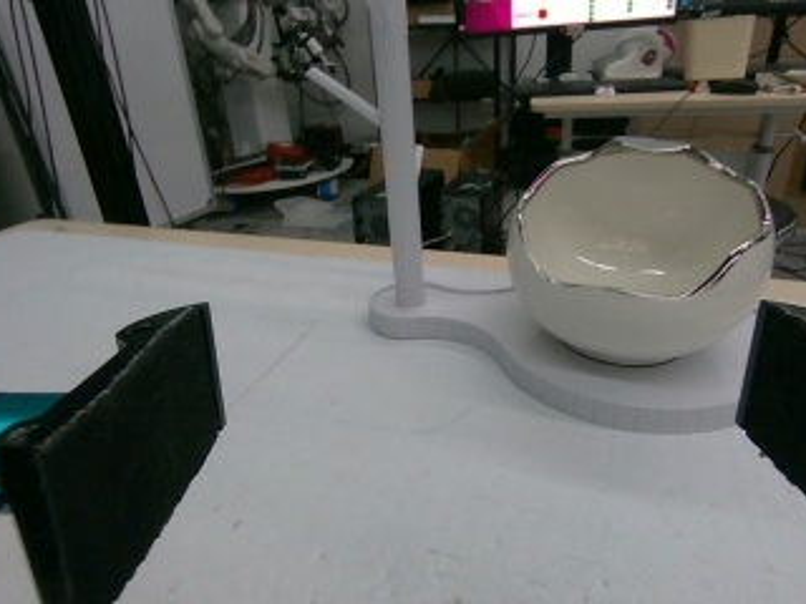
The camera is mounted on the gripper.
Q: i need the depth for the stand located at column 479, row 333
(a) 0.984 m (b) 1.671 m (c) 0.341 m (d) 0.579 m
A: c
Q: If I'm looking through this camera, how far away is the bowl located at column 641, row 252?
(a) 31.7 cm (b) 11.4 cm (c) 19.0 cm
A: a
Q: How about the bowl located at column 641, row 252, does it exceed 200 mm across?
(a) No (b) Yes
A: a
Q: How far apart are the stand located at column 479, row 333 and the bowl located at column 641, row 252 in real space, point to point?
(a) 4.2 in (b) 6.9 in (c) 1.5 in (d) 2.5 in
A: a
